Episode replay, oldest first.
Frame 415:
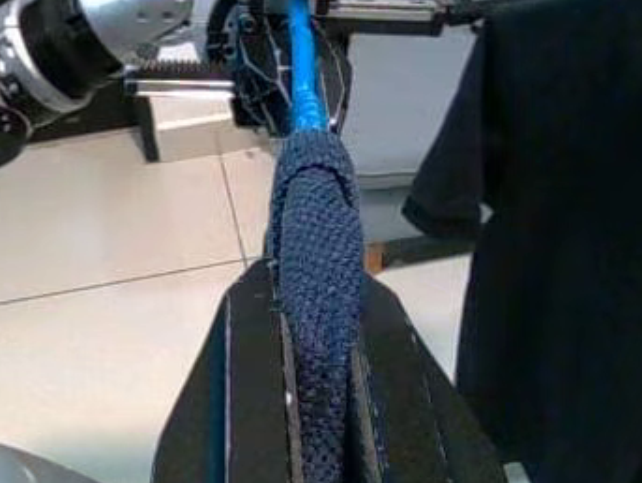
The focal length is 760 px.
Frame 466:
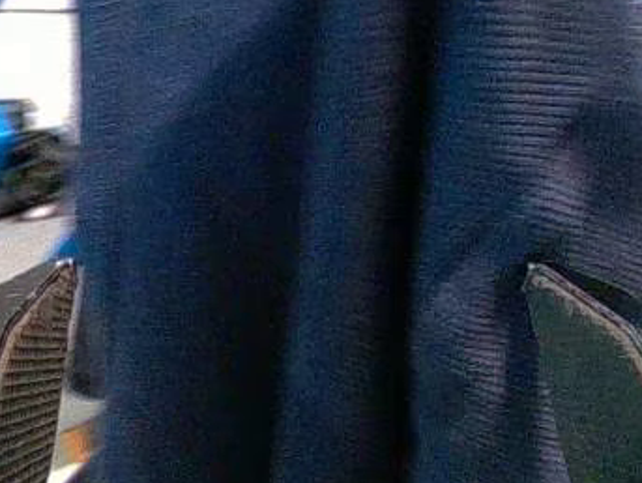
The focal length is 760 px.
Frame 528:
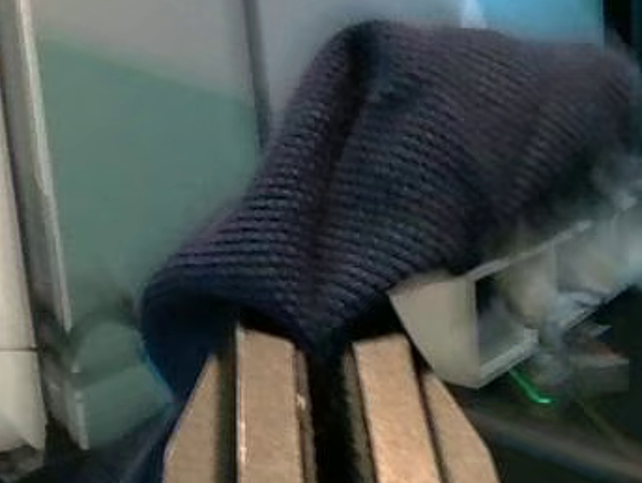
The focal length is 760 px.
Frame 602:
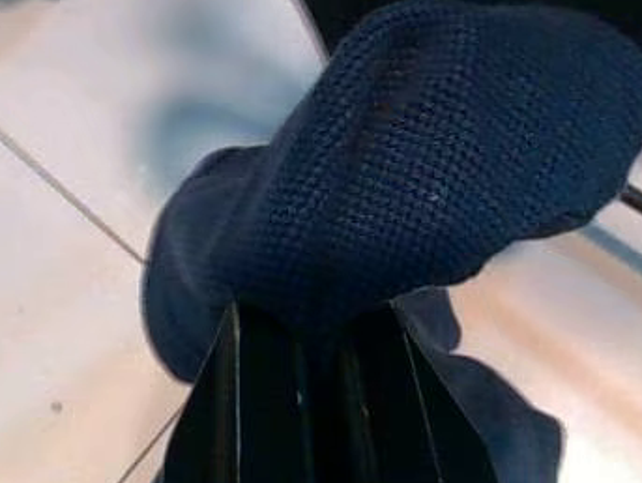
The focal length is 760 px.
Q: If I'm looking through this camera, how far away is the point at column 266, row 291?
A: Depth: 8.3 centimeters.
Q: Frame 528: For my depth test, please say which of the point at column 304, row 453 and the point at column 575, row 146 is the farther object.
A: The point at column 575, row 146 is deeper.
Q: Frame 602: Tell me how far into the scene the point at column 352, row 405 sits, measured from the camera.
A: The depth is 7.8 centimeters.
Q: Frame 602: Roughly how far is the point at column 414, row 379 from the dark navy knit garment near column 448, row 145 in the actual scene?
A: About 2.4 centimeters, straight-line.
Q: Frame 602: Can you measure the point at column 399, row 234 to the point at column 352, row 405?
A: Looks like 1.8 centimeters.
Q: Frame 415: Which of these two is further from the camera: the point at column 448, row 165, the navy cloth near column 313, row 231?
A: It's the point at column 448, row 165.
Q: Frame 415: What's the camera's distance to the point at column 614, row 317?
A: Its depth is about 55.8 centimeters.
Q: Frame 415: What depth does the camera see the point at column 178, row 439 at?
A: I'd say 7.3 centimeters.
